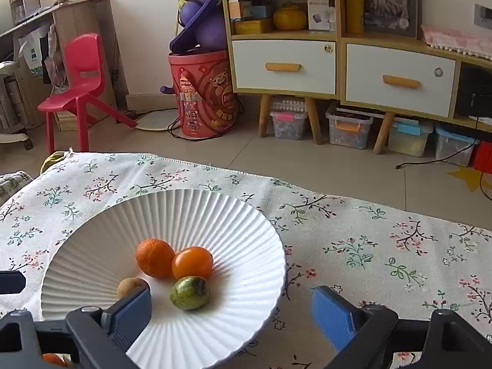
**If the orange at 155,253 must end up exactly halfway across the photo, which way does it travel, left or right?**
right

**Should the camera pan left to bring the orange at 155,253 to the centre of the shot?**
yes

